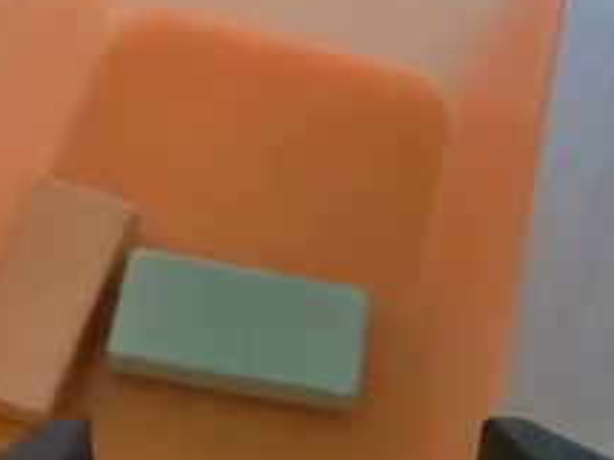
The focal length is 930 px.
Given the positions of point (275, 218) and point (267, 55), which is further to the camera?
point (267, 55)

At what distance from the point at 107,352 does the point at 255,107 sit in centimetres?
8.8

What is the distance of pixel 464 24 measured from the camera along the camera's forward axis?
10.51 inches

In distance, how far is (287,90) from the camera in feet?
0.920

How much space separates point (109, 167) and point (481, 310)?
0.114 metres

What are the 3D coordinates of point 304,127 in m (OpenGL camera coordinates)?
(-0.002, 0.030, -0.275)

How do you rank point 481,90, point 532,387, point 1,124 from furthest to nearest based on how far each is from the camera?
1. point 481,90
2. point 532,387
3. point 1,124

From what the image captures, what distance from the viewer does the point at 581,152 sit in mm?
285

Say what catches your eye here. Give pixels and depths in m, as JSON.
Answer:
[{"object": "green block", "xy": [238, 330], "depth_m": 0.221}, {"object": "orange block", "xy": [38, 295], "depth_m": 0.216}]

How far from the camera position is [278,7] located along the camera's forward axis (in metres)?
0.278

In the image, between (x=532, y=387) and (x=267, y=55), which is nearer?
(x=532, y=387)

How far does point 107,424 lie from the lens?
8.77 inches

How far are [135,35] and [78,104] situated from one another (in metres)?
0.031

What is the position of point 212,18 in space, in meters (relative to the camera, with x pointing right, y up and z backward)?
(-0.029, 0.063, -0.284)

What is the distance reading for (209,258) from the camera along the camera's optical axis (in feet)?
0.817

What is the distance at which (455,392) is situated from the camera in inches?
8.00

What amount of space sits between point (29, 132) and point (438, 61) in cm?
11.9

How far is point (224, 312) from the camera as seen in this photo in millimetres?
222
